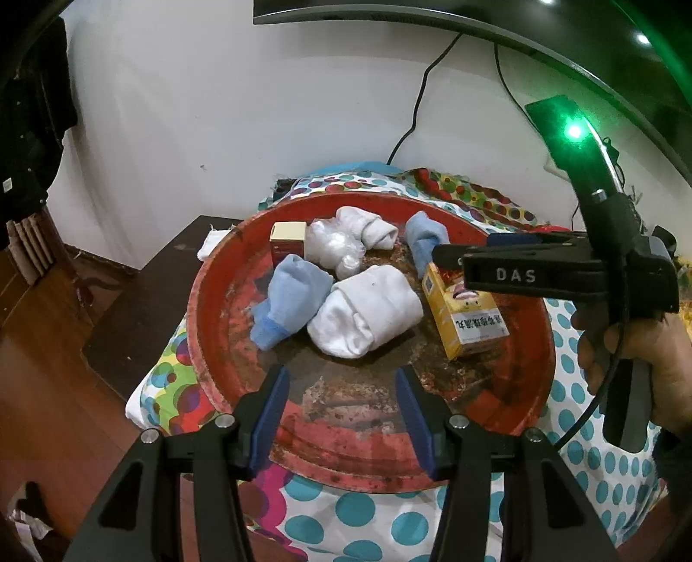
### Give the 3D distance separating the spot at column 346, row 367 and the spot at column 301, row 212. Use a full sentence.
The spot at column 301, row 212 lies at a distance from the spot at column 346, row 367 of about 8 in.

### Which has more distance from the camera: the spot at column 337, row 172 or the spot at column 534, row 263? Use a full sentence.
Given the spot at column 534, row 263 and the spot at column 337, row 172, the farther one from the lens is the spot at column 337, row 172.

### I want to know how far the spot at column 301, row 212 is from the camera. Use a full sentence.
The distance between the lens and the spot at column 301, row 212 is 12 in.

